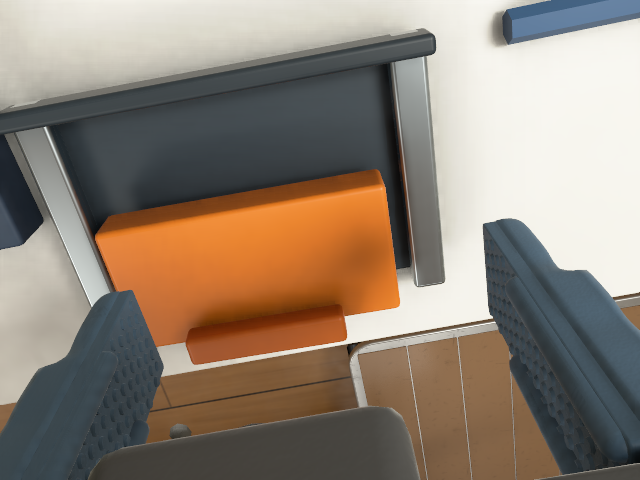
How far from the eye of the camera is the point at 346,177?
205 millimetres

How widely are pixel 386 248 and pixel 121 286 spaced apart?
0.322 feet

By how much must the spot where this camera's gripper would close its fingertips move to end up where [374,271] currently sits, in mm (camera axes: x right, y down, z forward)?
(22, -5, 51)

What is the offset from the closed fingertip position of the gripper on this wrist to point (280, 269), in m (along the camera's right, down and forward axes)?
(-0.013, -0.006, 0.049)

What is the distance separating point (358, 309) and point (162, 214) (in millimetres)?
81

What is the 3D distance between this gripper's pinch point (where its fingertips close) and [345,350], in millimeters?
1040

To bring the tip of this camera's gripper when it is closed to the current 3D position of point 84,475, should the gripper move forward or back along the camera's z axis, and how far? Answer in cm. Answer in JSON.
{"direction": "back", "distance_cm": 4.4}

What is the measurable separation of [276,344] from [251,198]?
2.16 inches

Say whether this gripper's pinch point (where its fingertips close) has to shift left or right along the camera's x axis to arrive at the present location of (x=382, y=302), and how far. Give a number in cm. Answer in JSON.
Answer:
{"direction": "right", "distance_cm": 2.5}

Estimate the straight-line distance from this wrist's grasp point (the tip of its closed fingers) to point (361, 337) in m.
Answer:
0.114

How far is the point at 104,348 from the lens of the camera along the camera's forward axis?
0.432 ft

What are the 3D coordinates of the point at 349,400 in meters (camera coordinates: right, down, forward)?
(0.065, 0.352, 1.237)

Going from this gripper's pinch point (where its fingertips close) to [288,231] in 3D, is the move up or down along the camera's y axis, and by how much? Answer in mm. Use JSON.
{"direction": "up", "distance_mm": 19}

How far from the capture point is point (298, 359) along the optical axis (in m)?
1.180

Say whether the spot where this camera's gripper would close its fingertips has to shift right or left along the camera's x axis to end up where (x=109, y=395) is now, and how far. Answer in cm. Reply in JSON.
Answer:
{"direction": "left", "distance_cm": 4.6}

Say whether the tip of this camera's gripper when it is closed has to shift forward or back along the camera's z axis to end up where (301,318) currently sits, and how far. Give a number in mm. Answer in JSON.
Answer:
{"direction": "forward", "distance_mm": 51}

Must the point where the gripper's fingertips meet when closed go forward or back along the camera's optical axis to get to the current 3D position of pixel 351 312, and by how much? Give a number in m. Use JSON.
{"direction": "forward", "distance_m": 0.059}

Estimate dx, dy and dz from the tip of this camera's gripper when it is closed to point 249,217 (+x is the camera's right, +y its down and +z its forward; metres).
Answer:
(-0.023, -0.024, 0.039)

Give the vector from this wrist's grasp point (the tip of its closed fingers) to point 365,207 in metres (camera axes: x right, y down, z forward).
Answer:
(0.017, -0.028, 0.039)

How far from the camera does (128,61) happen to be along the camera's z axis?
205mm
